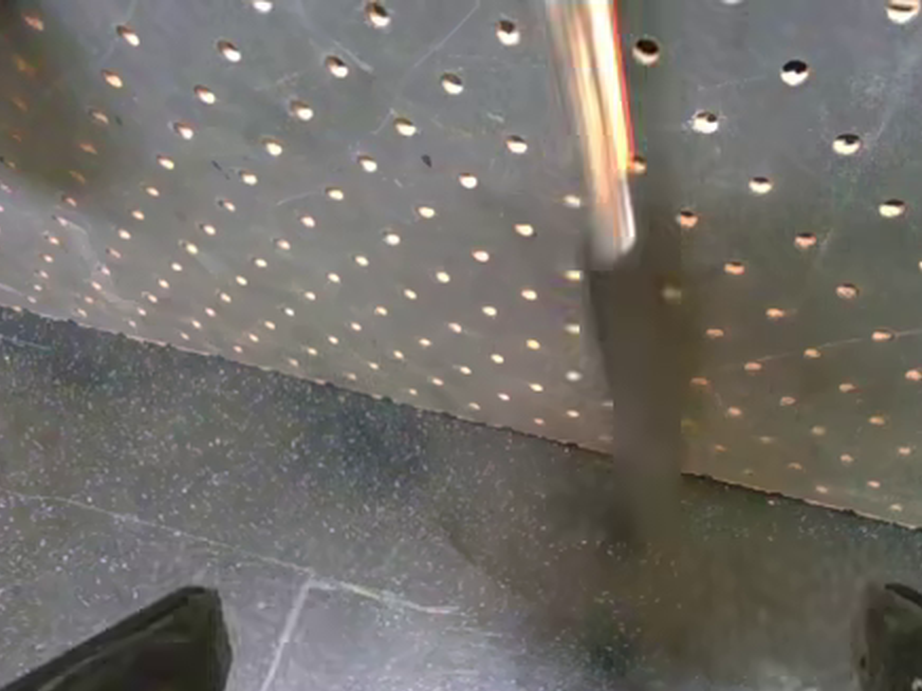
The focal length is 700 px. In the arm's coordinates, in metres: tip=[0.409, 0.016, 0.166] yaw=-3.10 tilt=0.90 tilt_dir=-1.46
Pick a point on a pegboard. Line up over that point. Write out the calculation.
Pegboard: at (261, 182)
Going straight down, the gripper lands at: (582, 646)
Gap right in the image ~ -0.082 m
Gap up in the image ~ 0.111 m
Image right, in the arm's axes = (cos(yaw), sin(yaw)) = (cos(-3.10), sin(-3.10)) = (-0.999, -0.042)
Image up, in the arm's axes = (-sin(yaw), cos(yaw)) = (0.042, -0.999)
Move = gap right * image right + gap up * image up = -0.082 * (-0.999, -0.042) + 0.111 * (0.042, -0.999) = (0.087, -0.107) m
Target = tip + move = (0.409, 0.016) + (0.087, -0.107) = (0.496, -0.091) m
Distance to move = sqrt(0.087**2 + (-0.107)**2) = 0.138 m
Lined up to begin with (within 0.02 m)? 0.138 >= 0.02, so no
